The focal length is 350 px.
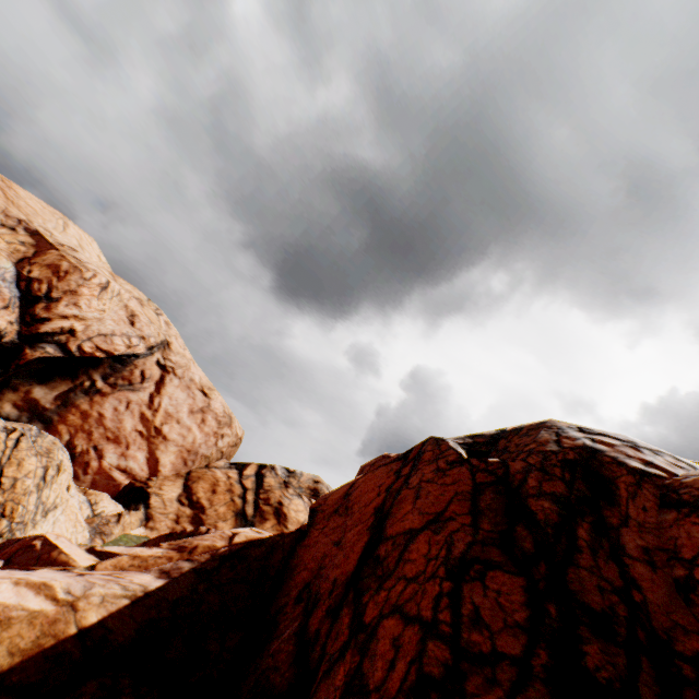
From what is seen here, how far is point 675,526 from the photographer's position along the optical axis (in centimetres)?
762

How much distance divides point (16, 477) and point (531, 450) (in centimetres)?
2677

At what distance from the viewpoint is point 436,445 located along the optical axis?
12500 millimetres

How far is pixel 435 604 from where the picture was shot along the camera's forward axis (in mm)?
6672

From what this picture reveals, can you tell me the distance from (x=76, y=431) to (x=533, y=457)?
122 ft

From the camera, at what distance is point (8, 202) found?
34844 millimetres

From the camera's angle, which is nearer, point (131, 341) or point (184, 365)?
point (131, 341)

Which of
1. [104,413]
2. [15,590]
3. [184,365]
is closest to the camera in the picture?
[15,590]

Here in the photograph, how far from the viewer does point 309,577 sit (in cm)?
1088

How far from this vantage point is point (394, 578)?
319 inches

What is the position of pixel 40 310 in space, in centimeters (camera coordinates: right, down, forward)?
(-2618, -329, 2966)

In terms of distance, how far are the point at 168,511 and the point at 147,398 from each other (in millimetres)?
11487

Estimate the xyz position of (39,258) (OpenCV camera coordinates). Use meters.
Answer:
(-27.80, -8.19, 31.38)

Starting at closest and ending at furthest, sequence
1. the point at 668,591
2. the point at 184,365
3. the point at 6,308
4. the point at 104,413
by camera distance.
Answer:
1. the point at 668,591
2. the point at 6,308
3. the point at 104,413
4. the point at 184,365

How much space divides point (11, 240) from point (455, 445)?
4107 centimetres

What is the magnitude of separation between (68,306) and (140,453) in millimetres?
15069

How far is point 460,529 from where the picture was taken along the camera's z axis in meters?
8.36

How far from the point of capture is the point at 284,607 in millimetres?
10461

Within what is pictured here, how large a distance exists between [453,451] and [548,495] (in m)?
3.31

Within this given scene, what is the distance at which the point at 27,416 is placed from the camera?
98.4 ft

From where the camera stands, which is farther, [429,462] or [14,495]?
[14,495]

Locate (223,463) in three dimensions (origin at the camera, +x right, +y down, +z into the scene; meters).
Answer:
(-14.49, 13.11, 40.16)

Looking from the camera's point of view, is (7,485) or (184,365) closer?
(7,485)
